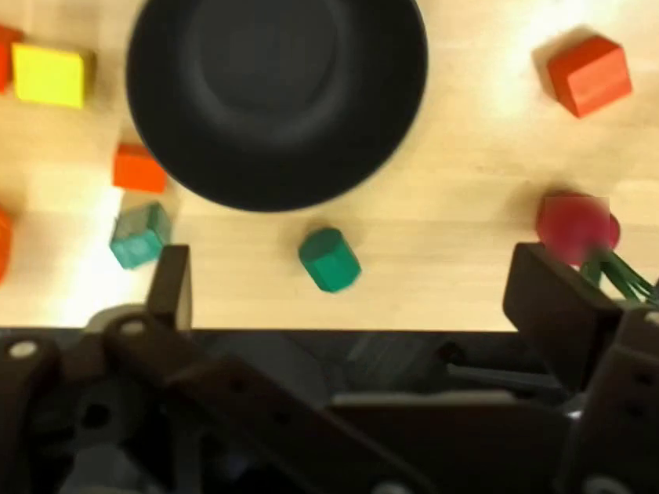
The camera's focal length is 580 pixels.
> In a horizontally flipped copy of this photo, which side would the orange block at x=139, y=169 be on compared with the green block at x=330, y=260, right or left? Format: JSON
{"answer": "right"}
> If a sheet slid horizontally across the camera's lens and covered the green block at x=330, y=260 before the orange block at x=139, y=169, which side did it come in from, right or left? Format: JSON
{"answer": "right"}
